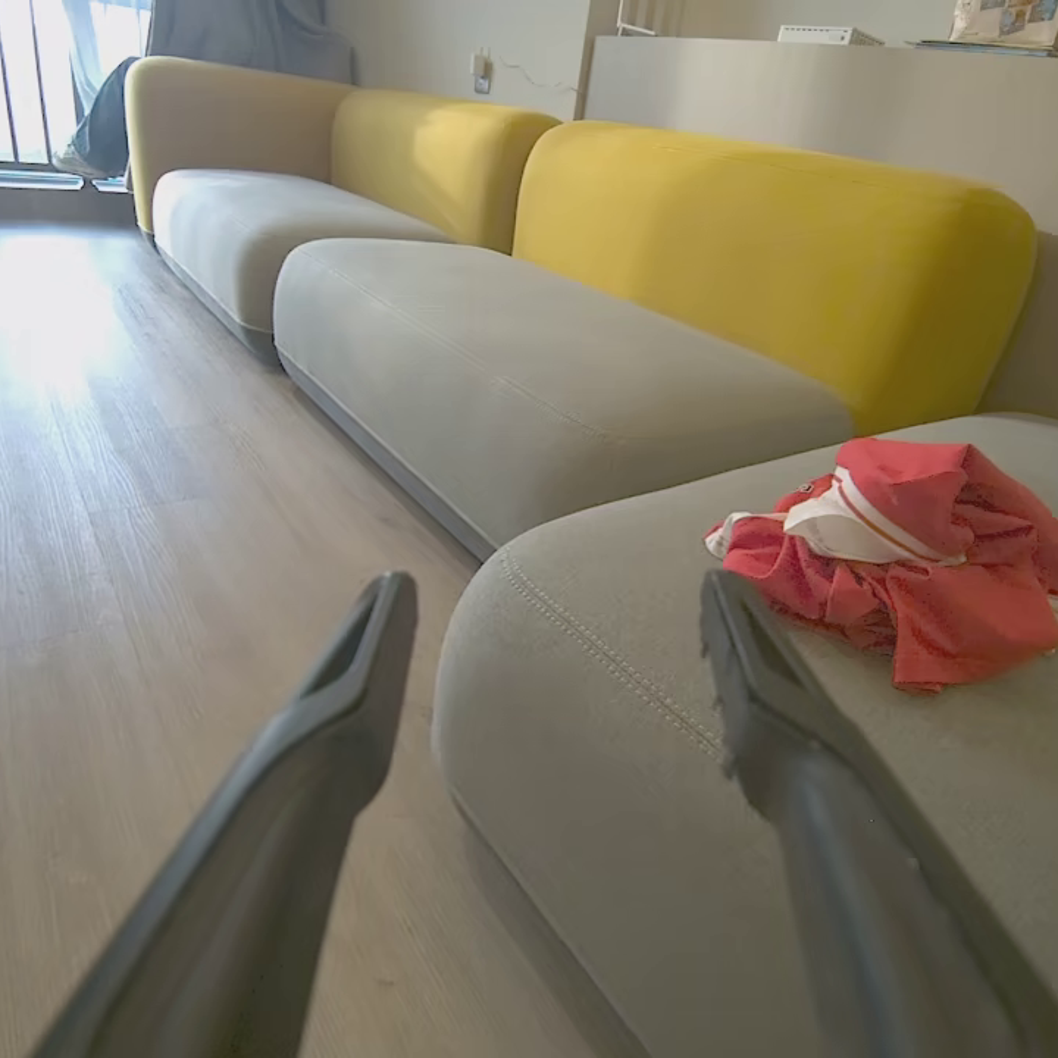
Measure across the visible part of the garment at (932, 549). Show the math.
Physical size ≈ 13.9 cm
Opposite edges: (858, 646), (996, 468)
Apparent size = √((996 - 858)² + (646 - 468)²) = 225 px
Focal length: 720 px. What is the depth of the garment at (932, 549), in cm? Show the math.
Distance from the camera = focal length · physical size / apparent size = 720 · 13.9 / 225 = 44.5 cm
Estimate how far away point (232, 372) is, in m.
1.665
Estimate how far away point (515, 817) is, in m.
0.532
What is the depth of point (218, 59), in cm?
258.2
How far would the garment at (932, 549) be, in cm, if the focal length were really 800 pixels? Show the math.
Distance from the camera = focal length · physical size / apparent size = 800 · 13.9 / 225 = 49.4 cm
